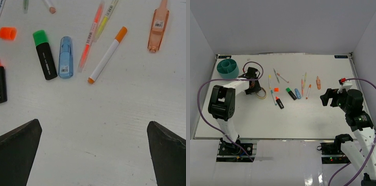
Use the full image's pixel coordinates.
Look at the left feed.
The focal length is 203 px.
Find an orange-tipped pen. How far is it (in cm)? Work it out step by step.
Pixel: (106, 56)
Endpoints: (89, 83), (125, 27)
Span in the image = sqrt((125 - 89)^2 + (83 - 27)^2) = 67 px
Actual span ≈ 12.5 cm
Depth = focal length * actual span / span in the image = 203 * 12.5 / 67 = 37.9 cm
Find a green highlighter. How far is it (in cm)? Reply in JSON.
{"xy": [44, 53], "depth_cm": 38.9}
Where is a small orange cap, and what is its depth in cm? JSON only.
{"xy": [8, 33], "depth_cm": 42.4}
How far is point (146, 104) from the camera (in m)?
0.338
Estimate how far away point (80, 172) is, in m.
0.333
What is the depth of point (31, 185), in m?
0.346
